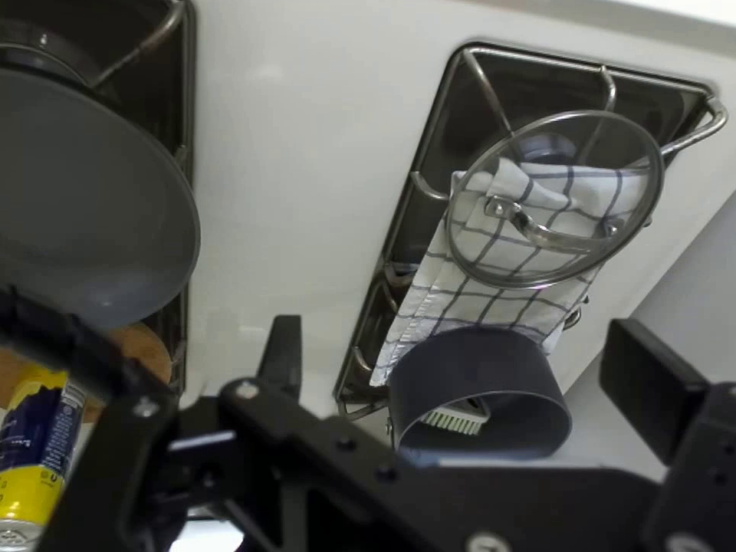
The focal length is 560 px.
depth excess of the saucepan seen at x=471, y=365 over the lid seen at x=553, y=203 = 8.0 cm.
the surface at x=443, y=59 camera distance = 38.7 cm.
the surface at x=721, y=200 depth from viewpoint = 51.1 cm.
camera depth of the surface at x=408, y=454 = 59.1 cm.
camera range to the surface at x=35, y=159 = 34.5 cm.
the surface at x=566, y=37 z-depth = 38.9 cm.
depth reading for the surface at x=134, y=239 = 39.9 cm.
the surface at x=272, y=260 z distance from camera = 49.3 cm.
